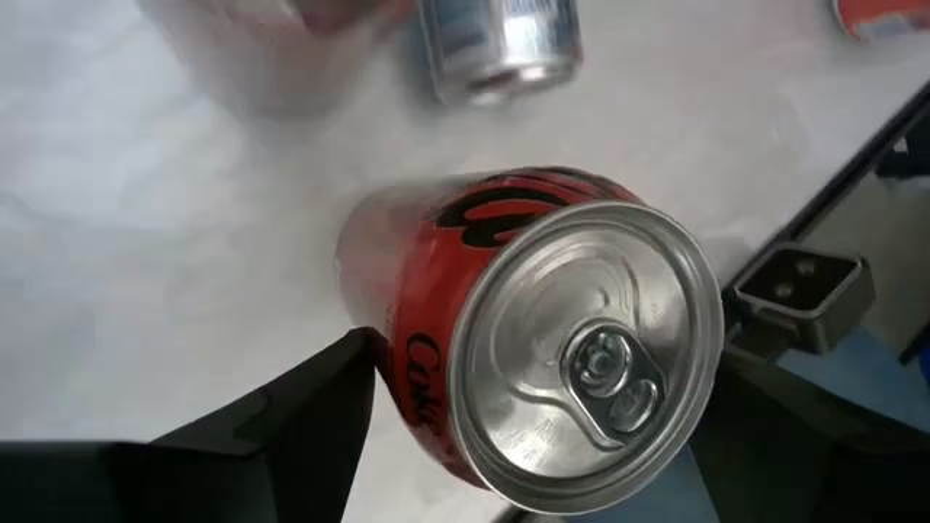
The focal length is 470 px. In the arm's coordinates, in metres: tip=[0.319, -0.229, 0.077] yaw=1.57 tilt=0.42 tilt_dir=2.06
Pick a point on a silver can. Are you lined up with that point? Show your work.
Silver can: pixel (586, 343)
Where the gripper would land: (512, 348)
Offset right in the image ≈ -0.003 m
Offset up in the image ≈ 0.011 m
Image right, in the arm's axes = (cos(yaw), sin(yaw)) = (cos(1.57), sin(1.57)) = (0.001, 1.000)
Image up, in the arm's axes = (-sin(yaw), cos(yaw)) = (-1.000, 0.001)
Move = offset right · image right + offset up · image up = -0.003 · (0.001, 1.000) + 0.011 · (-1.000, 0.001) = (-0.011, -0.003) m
New position = tip + move = (0.319, -0.229) + (-0.011, -0.003) = (0.308, -0.232) m
Distance to move = √((-0.011)² + (-0.003)²) = 0.011 m
Lined up (within 0.02 m)? 0.011 < 0.02, so yes
